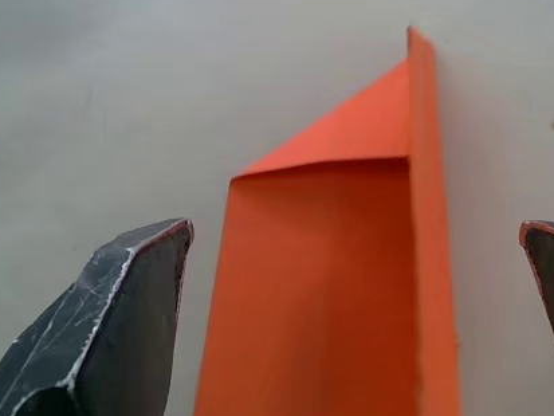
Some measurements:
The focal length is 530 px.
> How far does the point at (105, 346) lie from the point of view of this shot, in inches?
Around 2.6 inches
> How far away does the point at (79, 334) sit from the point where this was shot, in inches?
Around 2.6 inches
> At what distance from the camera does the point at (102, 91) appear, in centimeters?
Around 22.0 centimeters
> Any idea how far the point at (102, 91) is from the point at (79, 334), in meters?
Around 0.174 meters
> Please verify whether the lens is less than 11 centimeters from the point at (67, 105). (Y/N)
N
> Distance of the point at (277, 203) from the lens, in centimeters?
Around 18.1 centimeters
